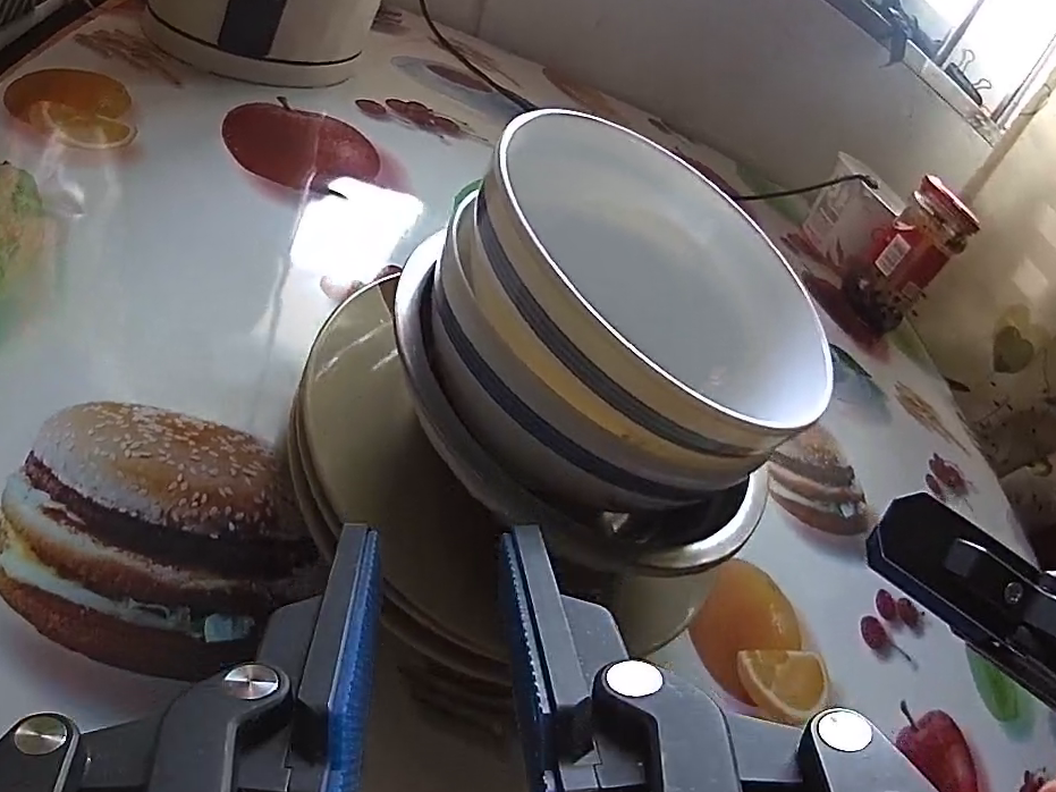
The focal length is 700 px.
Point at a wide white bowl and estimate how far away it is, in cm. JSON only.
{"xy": [497, 373], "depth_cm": 15.8}
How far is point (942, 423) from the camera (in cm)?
45.7
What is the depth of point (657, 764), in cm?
6.3
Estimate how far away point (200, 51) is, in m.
0.349
